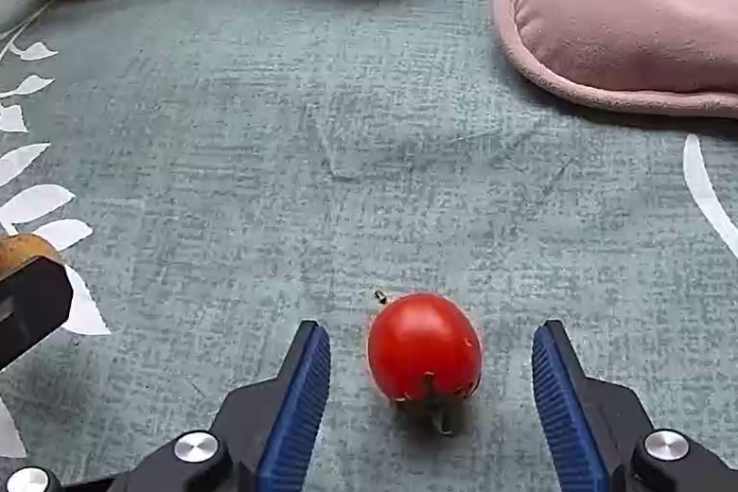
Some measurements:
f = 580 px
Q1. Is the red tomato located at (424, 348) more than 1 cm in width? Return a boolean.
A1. true

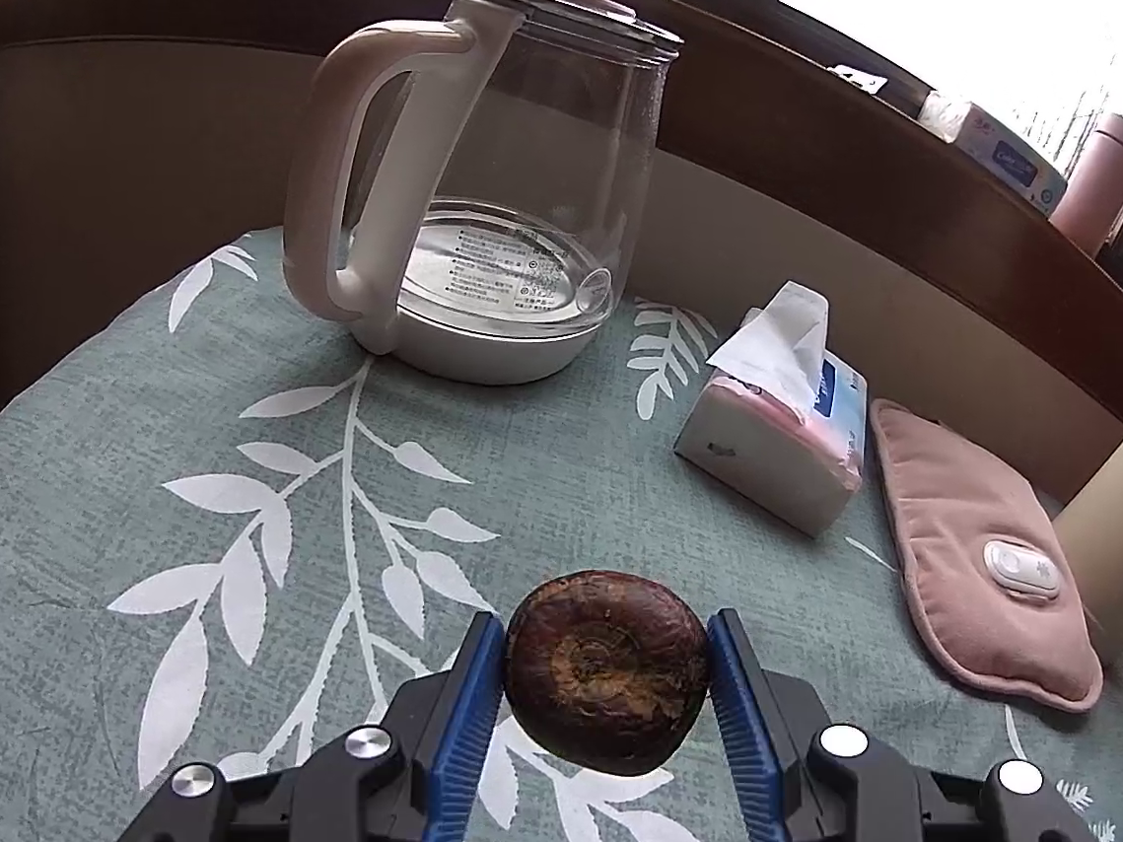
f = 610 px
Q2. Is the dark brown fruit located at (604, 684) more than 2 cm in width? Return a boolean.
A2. true

